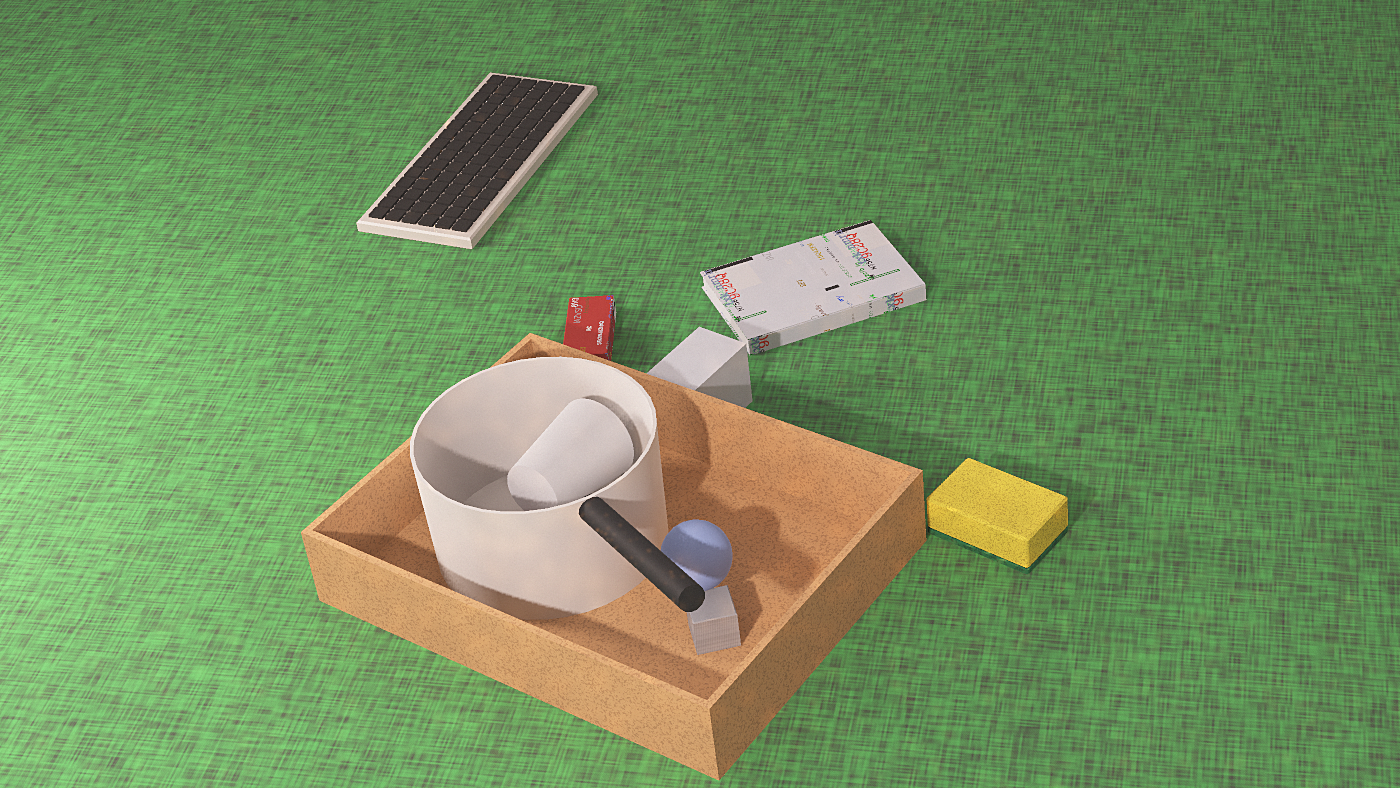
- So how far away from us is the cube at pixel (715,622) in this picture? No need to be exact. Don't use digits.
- One hundred seventy-nine centimetres
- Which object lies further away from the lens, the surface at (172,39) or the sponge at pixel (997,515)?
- The surface at (172,39)
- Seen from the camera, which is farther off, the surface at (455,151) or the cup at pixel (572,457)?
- The surface at (455,151)
